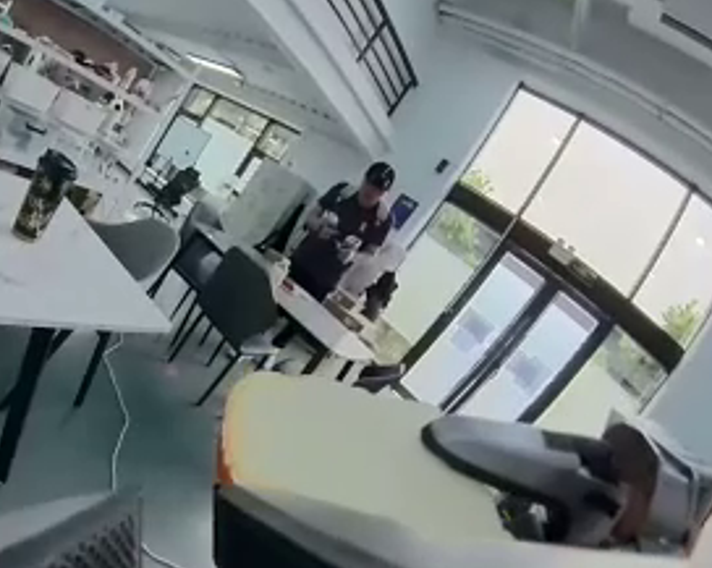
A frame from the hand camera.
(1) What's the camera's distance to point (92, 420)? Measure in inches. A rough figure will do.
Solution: Looks like 48 inches.
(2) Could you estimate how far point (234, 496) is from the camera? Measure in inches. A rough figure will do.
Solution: I'd say 4 inches.
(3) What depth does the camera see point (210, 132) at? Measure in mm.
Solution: Close to 5715 millimeters.
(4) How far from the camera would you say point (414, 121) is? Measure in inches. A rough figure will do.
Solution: The camera is 213 inches from point (414, 121).
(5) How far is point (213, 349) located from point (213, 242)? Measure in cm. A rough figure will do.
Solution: 88 centimeters
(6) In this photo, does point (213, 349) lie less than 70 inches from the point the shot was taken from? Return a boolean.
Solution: False
